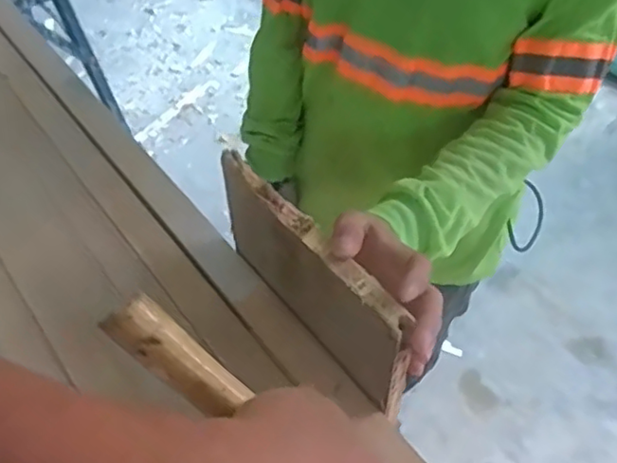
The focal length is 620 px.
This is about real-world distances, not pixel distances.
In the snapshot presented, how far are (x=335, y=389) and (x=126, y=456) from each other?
304mm

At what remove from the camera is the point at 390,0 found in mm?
624

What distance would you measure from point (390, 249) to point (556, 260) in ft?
4.84

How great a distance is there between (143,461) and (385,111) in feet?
1.72

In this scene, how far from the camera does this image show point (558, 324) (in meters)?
1.62

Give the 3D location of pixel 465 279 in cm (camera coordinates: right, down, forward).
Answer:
(20.9, 6.4, 82.2)

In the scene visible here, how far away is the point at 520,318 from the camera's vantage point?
5.104ft

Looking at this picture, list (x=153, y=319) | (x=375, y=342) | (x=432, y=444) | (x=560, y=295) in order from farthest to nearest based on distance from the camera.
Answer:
(x=560, y=295) → (x=432, y=444) → (x=375, y=342) → (x=153, y=319)

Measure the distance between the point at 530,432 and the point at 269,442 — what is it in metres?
1.27

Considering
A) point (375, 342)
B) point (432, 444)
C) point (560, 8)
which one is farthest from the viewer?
point (432, 444)

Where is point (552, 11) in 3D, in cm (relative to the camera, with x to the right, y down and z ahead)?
(23.6, -21.2, 59.7)

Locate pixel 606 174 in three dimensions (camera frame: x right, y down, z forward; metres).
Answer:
(0.923, -0.178, 1.910)

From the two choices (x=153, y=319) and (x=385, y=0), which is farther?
(x=385, y=0)

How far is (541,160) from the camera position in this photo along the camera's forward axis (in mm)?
633

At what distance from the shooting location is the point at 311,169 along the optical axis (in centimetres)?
87.8

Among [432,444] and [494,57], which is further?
[432,444]

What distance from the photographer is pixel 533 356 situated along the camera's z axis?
1.49m

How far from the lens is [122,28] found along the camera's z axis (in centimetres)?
253.1

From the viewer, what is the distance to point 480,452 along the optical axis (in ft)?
4.39

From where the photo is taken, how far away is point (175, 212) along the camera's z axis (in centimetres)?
68.9

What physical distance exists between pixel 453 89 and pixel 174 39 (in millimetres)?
2028

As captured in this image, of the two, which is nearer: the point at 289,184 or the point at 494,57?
the point at 494,57

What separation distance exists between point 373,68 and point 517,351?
104.9 cm
